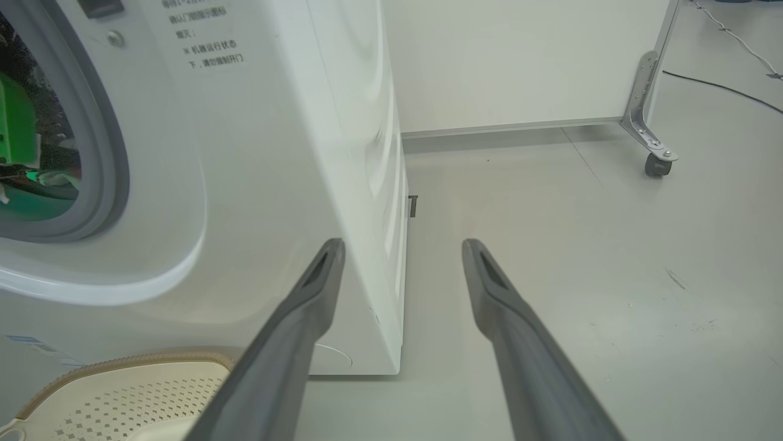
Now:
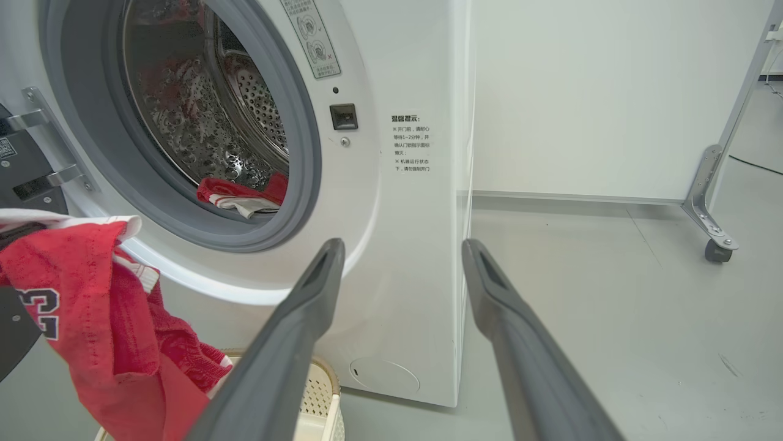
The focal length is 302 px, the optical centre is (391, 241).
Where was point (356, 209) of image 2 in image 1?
[182, 151]
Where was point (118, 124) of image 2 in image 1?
out of view
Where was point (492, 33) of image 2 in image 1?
out of view
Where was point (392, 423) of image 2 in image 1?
[331, 406]
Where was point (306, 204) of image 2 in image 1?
[111, 155]
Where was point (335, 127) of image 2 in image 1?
[89, 14]
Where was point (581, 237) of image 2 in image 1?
[522, 170]
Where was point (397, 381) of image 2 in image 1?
[327, 360]
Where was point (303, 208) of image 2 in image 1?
[109, 161]
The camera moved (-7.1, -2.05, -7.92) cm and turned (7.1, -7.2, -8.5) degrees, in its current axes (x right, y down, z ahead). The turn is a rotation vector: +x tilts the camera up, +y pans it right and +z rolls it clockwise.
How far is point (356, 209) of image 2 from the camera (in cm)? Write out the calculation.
Match in image 1: (182, 151)
Lens distortion: small
With the camera's turn undone = (182, 151) rotated by (-7.1, 7.2, 8.5) degrees = (250, 171)
Shift in x = 250 - 356 = -106 px
Pixels from centre = 250 - 391 = -141 px
Depth = (focal length * move right - pixels from centre * move ahead) / shift = (302 * (-7.1) - (-141) * (-7.92)) / (-106) = (-2144.2 - 1116.72) / (-106) = -3260.92 / (-106) = 30.8 cm
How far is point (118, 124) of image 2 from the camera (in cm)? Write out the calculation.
Match in image 1: out of view, so can't triangulate
Depth by eye ≈ 37.2 cm
